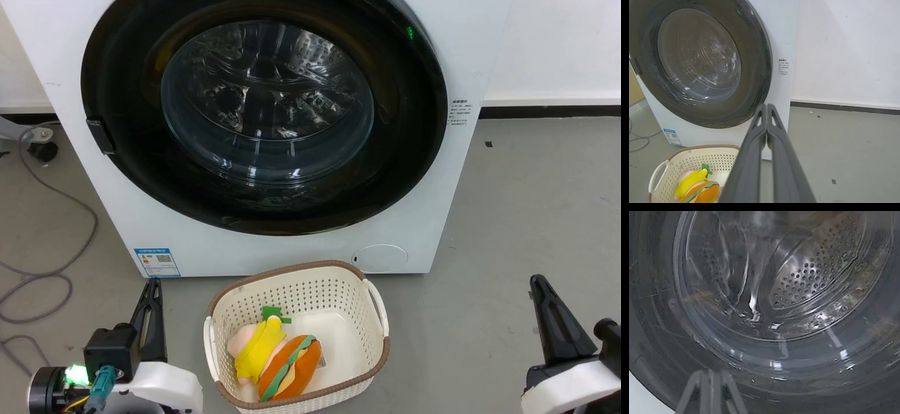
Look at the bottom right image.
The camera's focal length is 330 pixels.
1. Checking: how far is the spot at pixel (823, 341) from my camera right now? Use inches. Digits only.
19.5
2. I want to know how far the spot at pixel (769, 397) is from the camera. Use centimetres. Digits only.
46.0
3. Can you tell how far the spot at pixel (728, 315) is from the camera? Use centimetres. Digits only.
47.3
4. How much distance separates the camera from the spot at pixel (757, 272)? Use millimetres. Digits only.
459
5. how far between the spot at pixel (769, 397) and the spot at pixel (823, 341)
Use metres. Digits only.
0.113
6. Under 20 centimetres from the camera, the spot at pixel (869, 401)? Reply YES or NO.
NO
